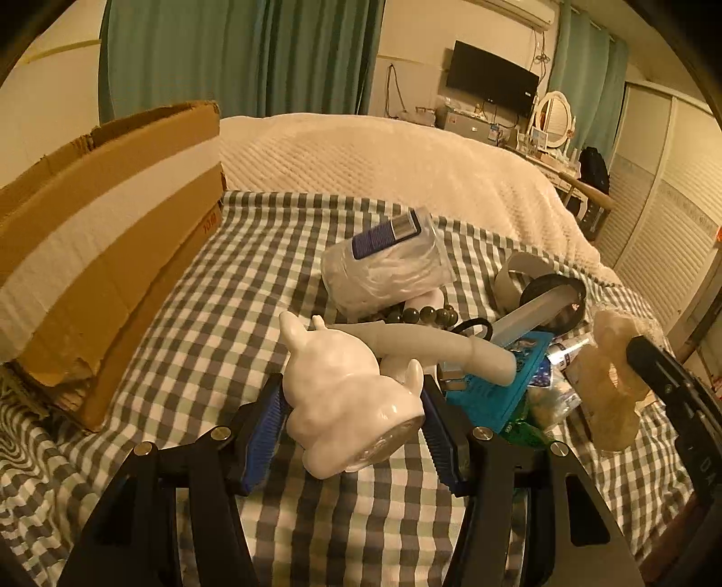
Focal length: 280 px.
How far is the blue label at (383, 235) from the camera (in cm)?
19.1
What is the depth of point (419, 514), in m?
0.113
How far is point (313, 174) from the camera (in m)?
0.334
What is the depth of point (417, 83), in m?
1.507
